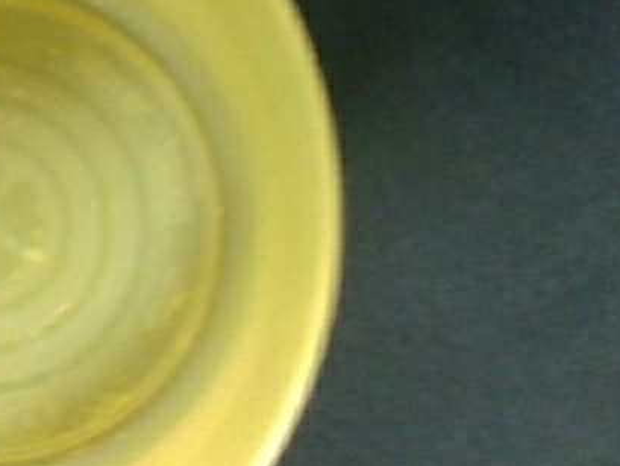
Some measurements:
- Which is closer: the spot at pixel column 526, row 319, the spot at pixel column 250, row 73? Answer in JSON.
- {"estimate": "spot at pixel column 250, row 73"}
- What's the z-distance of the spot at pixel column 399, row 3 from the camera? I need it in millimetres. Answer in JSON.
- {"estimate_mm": 160}
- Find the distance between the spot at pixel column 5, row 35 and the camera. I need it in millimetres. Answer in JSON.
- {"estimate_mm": 159}
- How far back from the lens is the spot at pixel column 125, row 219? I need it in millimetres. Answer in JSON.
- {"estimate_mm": 158}
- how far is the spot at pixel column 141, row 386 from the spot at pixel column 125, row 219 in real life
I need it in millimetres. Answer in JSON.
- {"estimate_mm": 29}
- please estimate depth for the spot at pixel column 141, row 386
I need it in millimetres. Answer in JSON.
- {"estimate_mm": 157}
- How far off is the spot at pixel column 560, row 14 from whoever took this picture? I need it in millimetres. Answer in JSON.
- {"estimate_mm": 161}
